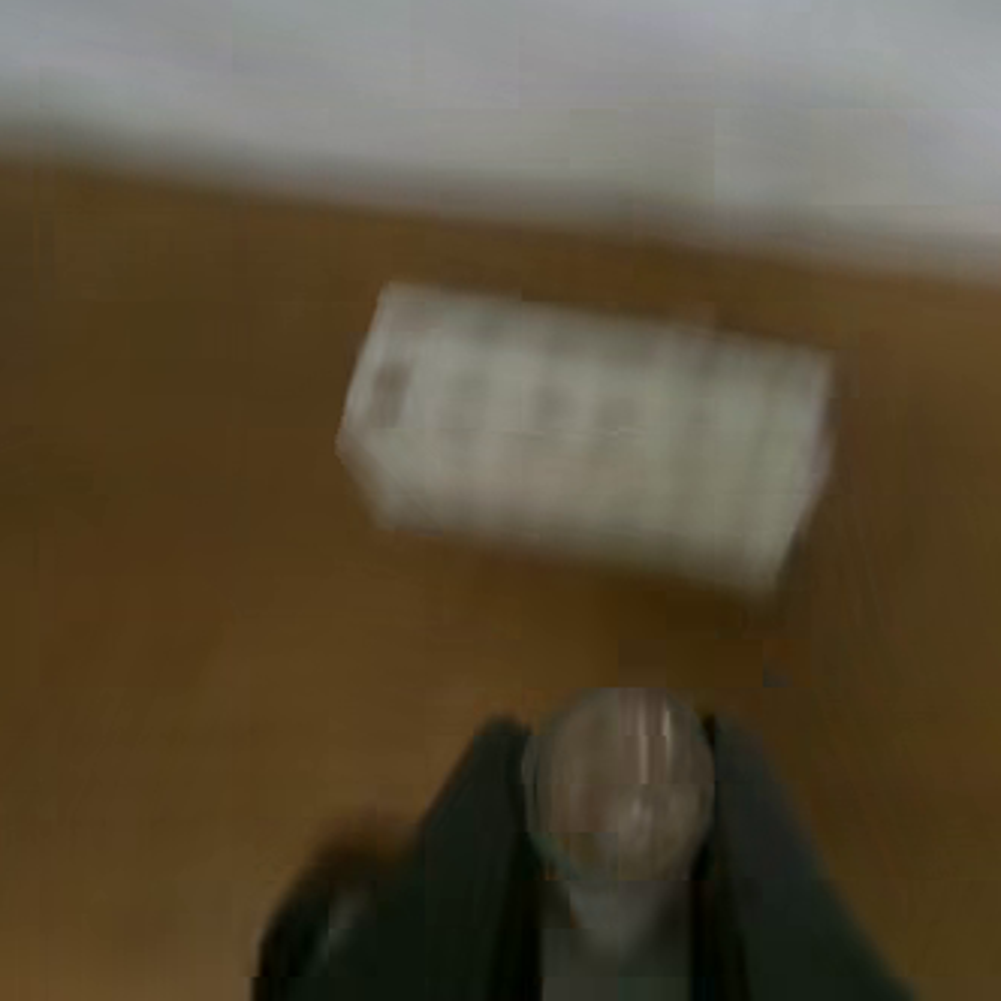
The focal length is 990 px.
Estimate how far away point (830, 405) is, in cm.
47.6
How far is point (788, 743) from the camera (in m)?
0.410
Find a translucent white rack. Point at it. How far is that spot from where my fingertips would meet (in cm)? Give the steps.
Where the fingertips would meet: pixel (616, 771), depth ~ 9.9 cm
Translucent white rack: pixel (574, 432), depth ~ 37.1 cm
Forward = object depth - fingertip depth = 37.1 - 9.9 = 27.2 cm
Right of the fingertips ~ -1.5 cm
Down from the fingertips ~ -4.4 cm
Distance = sqrt(forward**2 + right**2 + down**2) = sqrt(27.2**2 + (-1.5)**2 + (-4.4)**2) = 27.6 cm
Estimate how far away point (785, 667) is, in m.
0.424
